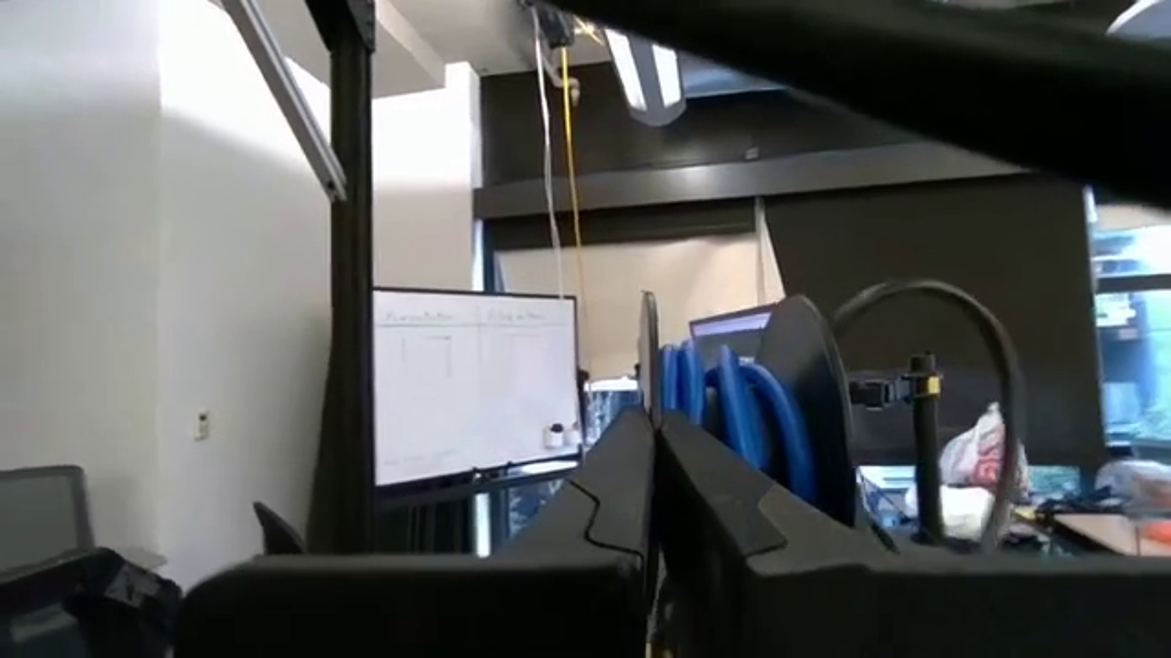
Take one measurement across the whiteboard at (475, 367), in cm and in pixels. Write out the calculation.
True size ≈ 90.7 cm
Edge pixels: (475, 295), (477, 469)
Size in pixels = sqrt((477 - 475)^2 + (469 - 295)^2) = 174 px
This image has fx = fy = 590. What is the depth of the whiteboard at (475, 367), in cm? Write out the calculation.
Distance = focal length * true size / size in pixels = 590 * 90.7 / 174 = 307.5 cm
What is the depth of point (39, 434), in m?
2.412
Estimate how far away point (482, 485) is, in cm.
306.6
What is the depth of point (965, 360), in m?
3.086
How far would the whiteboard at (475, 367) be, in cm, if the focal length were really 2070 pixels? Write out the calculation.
Distance = focal length * true size / size in pixels = 2070 * 90.7 / 174 = 1079.0 cm
